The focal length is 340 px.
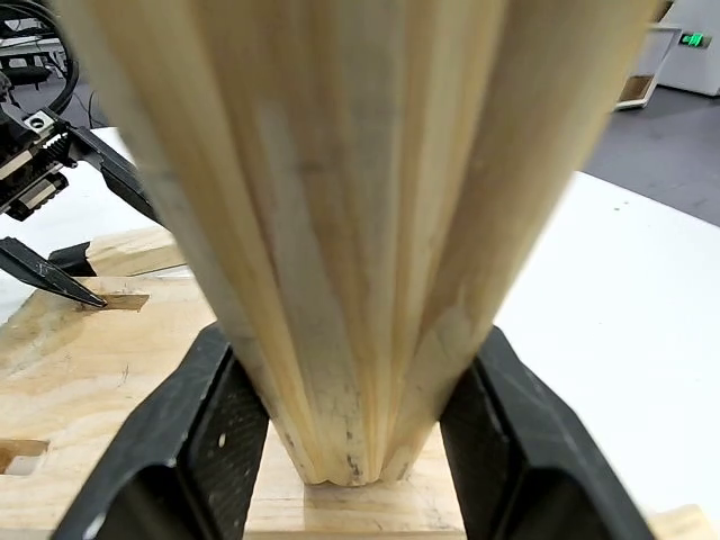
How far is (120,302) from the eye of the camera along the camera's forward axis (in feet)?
0.668

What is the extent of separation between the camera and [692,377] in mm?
170

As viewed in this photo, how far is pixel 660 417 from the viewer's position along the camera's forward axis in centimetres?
15.5

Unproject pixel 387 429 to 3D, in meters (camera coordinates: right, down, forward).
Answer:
(0.007, 0.030, 0.076)

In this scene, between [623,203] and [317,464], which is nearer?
[317,464]

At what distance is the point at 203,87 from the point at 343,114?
0.058 ft

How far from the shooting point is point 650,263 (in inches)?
9.28

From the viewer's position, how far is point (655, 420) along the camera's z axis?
0.155 meters

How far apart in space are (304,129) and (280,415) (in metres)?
0.058

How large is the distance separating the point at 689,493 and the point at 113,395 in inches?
9.23

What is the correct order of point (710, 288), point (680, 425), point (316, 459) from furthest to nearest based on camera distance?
point (710, 288) > point (680, 425) > point (316, 459)

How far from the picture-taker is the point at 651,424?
0.503 ft

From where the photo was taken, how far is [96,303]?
204 millimetres

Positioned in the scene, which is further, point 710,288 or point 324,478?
point 710,288

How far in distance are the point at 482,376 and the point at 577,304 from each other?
188mm

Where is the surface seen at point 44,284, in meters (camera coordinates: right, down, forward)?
(-0.176, -0.005, 0.194)

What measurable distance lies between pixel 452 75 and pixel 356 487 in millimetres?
104

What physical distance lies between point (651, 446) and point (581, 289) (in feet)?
0.334

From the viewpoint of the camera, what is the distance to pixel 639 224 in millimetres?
272

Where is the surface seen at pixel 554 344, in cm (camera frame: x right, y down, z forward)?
(10.9, 2.9, 18.9)

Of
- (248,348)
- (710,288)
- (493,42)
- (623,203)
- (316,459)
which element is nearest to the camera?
(493,42)

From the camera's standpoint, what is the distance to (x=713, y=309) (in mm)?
203

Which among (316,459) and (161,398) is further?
(316,459)
